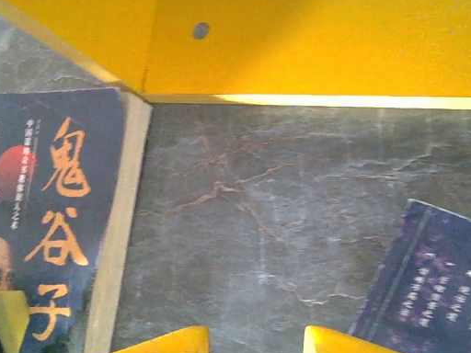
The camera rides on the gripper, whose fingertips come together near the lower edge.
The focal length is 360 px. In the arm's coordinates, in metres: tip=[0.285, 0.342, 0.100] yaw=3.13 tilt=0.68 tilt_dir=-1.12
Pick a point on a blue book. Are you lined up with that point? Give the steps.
Blue book: pixel (456, 301)
Spot straight below the gripper: (316, 306)
Gap right in the image ≈ 0.057 m
Gap up in the image ≈ 0.006 m
Image right, in the arm's axes = (cos(yaw), sin(yaw)) = (cos(3.13), sin(3.13)) = (-1.000, 0.012)
Image up, in the arm's axes = (-sin(yaw), cos(yaw)) = (-0.012, -1.000)
Move = gap right · image right + gap up · image up = 0.057 · (-1.000, 0.012) + 0.006 · (-0.012, -1.000) = (-0.057, -0.005) m
Goal = tip + move = (0.285, 0.342) + (-0.057, -0.005) = (0.228, 0.337) m
Distance to move = √((-0.057)² + (-0.005)²) = 0.057 m
Lined up (within 0.02 m)? 0.057 ≥ 0.02, so no
